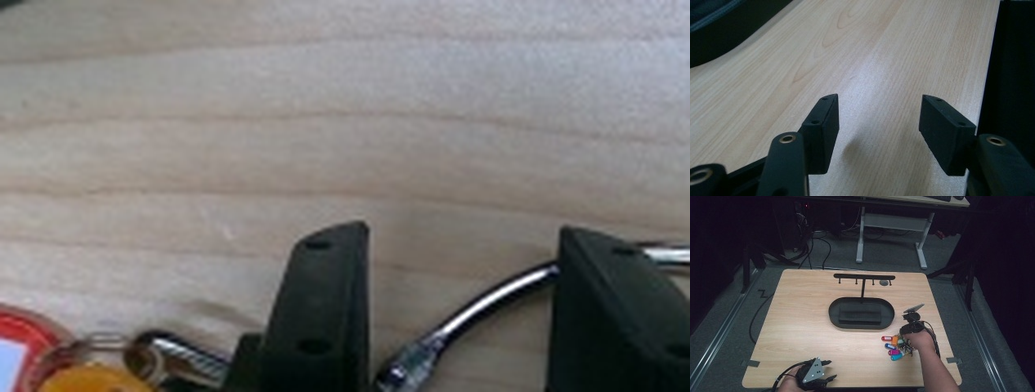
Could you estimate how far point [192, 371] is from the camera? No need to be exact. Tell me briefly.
The distance from the camera to point [192, 371] is 4 inches.
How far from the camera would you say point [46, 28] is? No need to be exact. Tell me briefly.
The range from the camera to point [46, 28] is 5 inches.
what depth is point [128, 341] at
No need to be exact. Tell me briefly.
The camera sees point [128, 341] at a depth of 4 inches.
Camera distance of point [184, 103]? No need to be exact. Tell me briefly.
The estimated depth of point [184, 103] from the camera is 5 inches.
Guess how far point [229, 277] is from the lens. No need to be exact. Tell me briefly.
Point [229, 277] has a depth from the camera of 5 inches.
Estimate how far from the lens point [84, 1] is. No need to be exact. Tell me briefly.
The depth of point [84, 1] is 5 inches.
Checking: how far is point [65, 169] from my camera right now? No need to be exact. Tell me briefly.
Point [65, 169] lies at roughly 5 inches from the camera.
